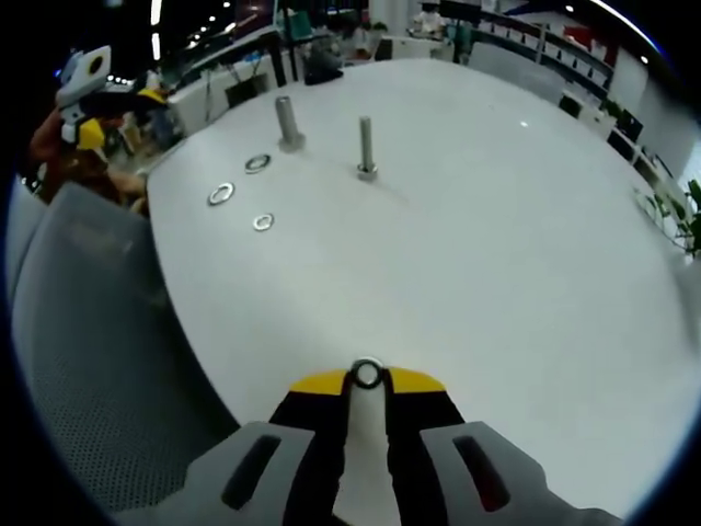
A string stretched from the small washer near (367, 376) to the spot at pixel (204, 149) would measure seventeen inches.
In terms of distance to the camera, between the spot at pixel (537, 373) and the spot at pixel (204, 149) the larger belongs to the spot at pixel (204, 149).
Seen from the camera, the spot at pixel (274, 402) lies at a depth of five inches.
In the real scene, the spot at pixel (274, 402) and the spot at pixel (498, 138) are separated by sixteen inches, point to point.
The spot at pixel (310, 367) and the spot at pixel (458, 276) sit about five inches from each other.
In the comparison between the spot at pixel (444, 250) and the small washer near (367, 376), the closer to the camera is the small washer near (367, 376).
